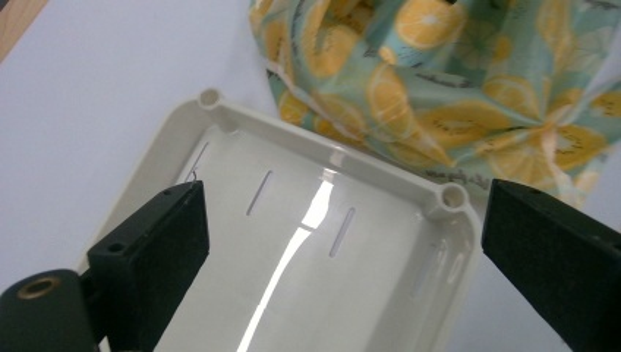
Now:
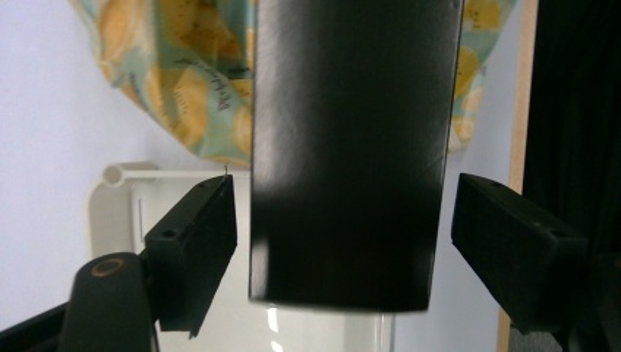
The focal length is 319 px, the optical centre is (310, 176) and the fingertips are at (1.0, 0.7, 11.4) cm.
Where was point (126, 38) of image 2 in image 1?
out of view
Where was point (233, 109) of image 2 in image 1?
[377, 60]
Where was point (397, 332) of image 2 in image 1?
out of view
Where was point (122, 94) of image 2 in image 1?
[260, 47]
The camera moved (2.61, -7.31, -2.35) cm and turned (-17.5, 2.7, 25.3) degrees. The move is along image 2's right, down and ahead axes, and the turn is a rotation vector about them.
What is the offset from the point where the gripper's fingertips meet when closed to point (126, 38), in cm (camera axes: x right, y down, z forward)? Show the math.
Same point in image 1: out of view, so can't triangulate
Depth ≈ 14.5 cm
Right of the camera = (x - centre x) × depth / focal length = (126 - 310) × 14.5 / 319 = -8.4 cm
Down from the camera = (y - centre y) × depth / focal length = (38 - 176) × 14.5 / 319 = -6.3 cm
From the fingertips = (right, down, depth) - fingertips = (-8.4, -6.3, 14.5) - (1.0, 0.7, 11.4) = (-9.4, -7.0, 3.1) cm
Between the fingers? no
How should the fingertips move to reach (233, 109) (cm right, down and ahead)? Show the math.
Same point in image 1: (377, 60)
Lens distortion: small
With the camera's turn undone = (377, 60) rotated by (17.5, -2.7, -25.3) degrees = (283, -84)
Parallax in y = -84 - 109 = -193 px
Pixels from centre = -84 - 176 = -260 px
Depth = (focal length × move down - pixels from centre × move ahead) / parallax = (319 × (-7.31) - (-260) × (-2.35)) / (-193) = (-2331.89 - 611) / (-193) = -2942.89 / (-193) = 15.2 cm
Right of the camera = (x - centre x) × depth / focal length = (233 - 310) × 15.2 / 319 = -3.7 cm
Down from the camera = (y - centre y) × depth / focal length = (109 - 176) × 15.2 / 319 = -3.2 cm
From the fingertips = (right, down, depth) - fingertips = (-3.7, -3.2, 15.2) - (1.0, 0.7, 11.4) = (-4.7, -3.9, 3.8) cm
Between the fingers? no
